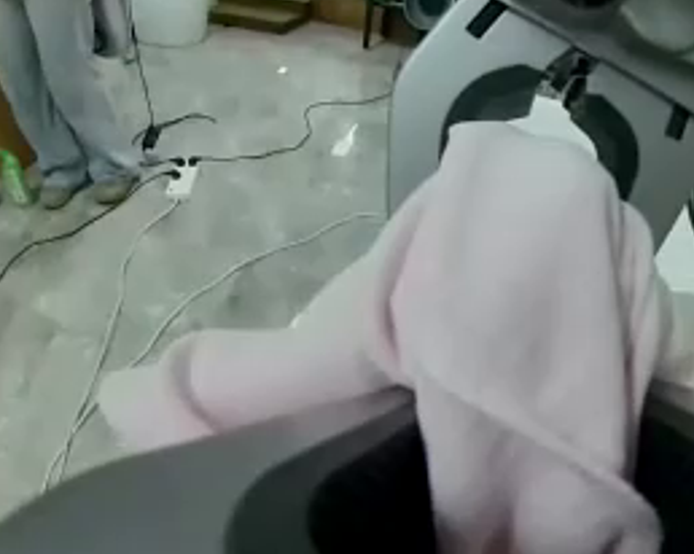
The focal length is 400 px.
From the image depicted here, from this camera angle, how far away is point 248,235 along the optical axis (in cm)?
147.7

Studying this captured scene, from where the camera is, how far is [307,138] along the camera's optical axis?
1900 mm

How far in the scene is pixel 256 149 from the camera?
182.9cm

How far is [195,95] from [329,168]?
99.9cm

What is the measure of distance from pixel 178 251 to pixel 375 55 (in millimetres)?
2082

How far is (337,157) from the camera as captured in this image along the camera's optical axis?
1803 mm

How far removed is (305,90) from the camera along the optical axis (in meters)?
2.25

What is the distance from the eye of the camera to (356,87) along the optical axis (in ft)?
7.57

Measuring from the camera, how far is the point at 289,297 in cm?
130.2

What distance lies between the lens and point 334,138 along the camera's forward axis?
190.2 cm

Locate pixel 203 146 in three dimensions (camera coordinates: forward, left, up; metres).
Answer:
(1.831, 0.653, 0.538)

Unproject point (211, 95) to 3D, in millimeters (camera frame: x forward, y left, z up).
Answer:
(2175, 781, 922)

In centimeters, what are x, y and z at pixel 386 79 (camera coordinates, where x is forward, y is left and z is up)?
(240.8, -17.9, 122.9)

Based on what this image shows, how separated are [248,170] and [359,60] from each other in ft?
4.68

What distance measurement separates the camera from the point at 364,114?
208.0cm
